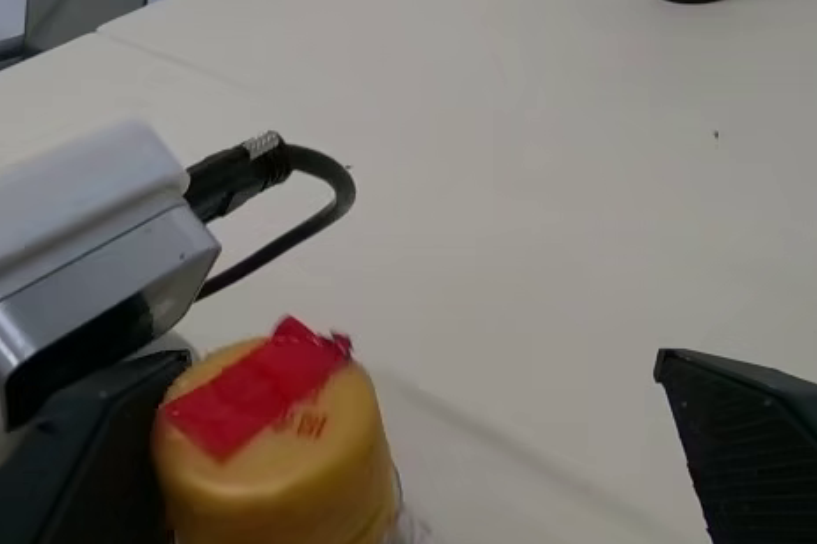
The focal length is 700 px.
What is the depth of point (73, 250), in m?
0.113
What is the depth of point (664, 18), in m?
0.508
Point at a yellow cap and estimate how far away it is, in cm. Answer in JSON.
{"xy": [282, 520], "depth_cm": 8.1}
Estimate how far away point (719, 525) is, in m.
0.087
